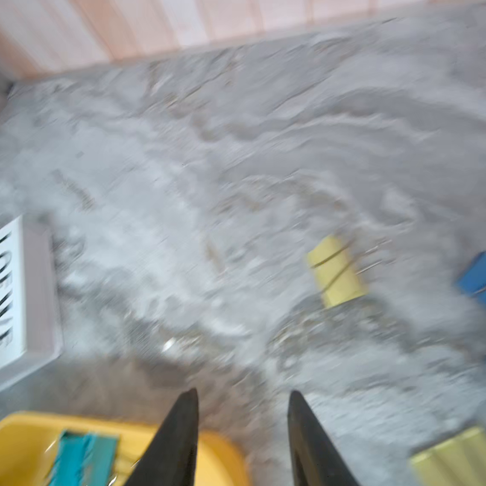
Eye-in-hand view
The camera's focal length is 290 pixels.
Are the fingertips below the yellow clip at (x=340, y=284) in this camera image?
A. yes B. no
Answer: A
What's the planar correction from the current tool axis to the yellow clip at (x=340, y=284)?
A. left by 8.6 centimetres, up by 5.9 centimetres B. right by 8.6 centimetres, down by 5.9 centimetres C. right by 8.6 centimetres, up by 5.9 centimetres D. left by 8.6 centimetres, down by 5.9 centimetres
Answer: B
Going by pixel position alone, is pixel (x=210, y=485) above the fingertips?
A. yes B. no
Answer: B
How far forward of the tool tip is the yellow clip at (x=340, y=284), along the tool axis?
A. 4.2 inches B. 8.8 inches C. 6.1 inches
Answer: C
